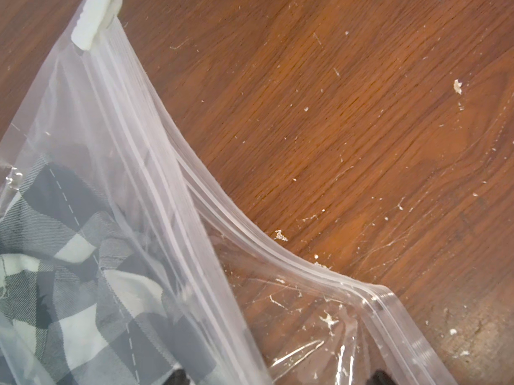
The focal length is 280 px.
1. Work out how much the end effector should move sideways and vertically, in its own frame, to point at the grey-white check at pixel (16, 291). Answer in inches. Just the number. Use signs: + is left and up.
(7.8, -2.4)
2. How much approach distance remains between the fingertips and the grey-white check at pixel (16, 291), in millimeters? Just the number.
105
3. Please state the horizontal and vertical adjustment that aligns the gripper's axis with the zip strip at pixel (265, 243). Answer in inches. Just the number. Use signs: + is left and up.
(0.3, -1.0)
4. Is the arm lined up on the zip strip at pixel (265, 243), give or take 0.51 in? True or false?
False.
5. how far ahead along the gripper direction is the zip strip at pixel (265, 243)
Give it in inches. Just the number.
4.5
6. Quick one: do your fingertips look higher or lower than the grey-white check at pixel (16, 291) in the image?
Lower.
